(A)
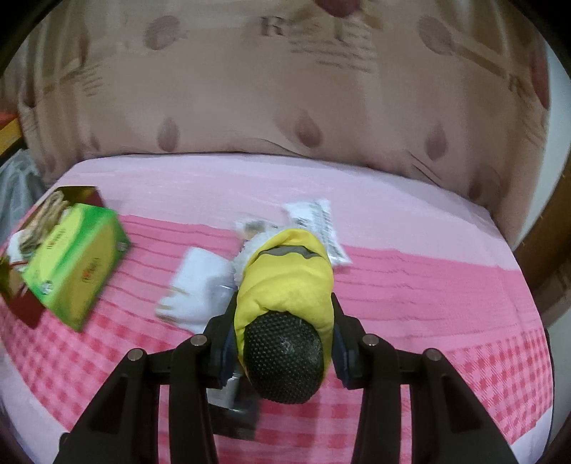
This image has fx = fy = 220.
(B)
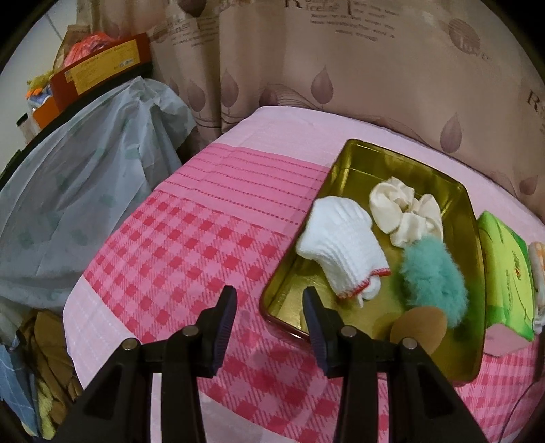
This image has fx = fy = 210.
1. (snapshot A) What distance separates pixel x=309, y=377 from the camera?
Maybe 8.2 centimeters.
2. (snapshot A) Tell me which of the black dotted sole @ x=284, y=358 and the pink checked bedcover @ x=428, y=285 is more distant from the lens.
the pink checked bedcover
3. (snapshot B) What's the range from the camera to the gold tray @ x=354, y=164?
It's 25.4 centimeters away.
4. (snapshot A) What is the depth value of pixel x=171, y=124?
The depth is 35.6 centimeters.
